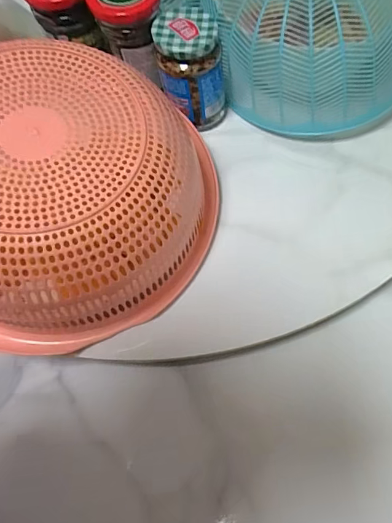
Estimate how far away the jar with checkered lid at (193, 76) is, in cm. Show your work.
Opposite edges: (181, 6), (205, 130)
Real size ≈ 12.5 cm
Size in the image = √((205 − 181)² + (130 − 6)²) = 126 px
Focal length ≈ 410 px
Distance = focal length × real size ÷ size in the image = 410 × 12.5 ÷ 126 = 40.7 cm
